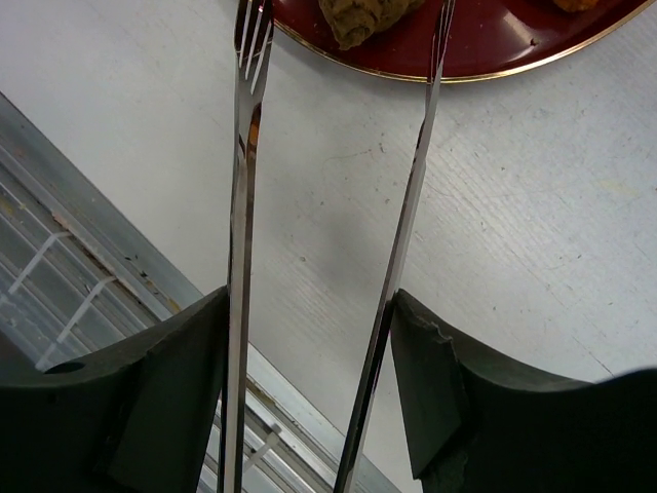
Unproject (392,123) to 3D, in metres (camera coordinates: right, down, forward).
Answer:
(0.040, -0.080, 0.250)

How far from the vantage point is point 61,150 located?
284mm

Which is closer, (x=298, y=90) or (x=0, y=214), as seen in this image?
(x=298, y=90)

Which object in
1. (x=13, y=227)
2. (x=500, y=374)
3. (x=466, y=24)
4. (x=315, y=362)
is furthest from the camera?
(x=13, y=227)

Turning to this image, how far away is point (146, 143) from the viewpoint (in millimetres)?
274

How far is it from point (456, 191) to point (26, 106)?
0.997ft

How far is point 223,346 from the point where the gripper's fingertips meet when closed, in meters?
0.036

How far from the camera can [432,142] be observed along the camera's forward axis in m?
0.248

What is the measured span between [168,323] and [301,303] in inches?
6.61

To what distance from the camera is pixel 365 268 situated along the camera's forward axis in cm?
26.3

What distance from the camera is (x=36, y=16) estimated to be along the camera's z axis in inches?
10.76

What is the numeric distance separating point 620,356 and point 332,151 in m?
0.221

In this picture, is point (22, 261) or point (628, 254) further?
point (22, 261)

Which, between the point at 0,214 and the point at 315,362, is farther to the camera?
the point at 0,214

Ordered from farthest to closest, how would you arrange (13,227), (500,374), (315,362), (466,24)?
(13,227) > (315,362) > (466,24) > (500,374)

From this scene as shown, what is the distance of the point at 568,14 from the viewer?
0.734 feet

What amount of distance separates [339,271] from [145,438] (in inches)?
7.67

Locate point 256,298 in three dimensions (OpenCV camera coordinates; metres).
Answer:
(-0.050, 0.031, 0.276)

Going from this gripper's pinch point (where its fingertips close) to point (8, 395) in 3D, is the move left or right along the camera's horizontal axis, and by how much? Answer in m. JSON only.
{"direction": "left", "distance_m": 0.029}

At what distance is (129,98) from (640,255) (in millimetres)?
341

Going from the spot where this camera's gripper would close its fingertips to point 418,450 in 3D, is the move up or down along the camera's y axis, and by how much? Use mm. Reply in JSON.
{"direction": "down", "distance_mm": 36}

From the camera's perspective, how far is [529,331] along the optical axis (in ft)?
0.831

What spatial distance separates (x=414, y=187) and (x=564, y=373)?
0.498 ft

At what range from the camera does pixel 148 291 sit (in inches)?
11.74

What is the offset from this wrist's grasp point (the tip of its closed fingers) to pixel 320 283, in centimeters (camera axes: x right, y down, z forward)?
(0.1, 0.4, 11.9)

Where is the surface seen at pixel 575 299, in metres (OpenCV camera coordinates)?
(0.153, 0.029, 0.247)

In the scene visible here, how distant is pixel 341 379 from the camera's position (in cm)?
27.5
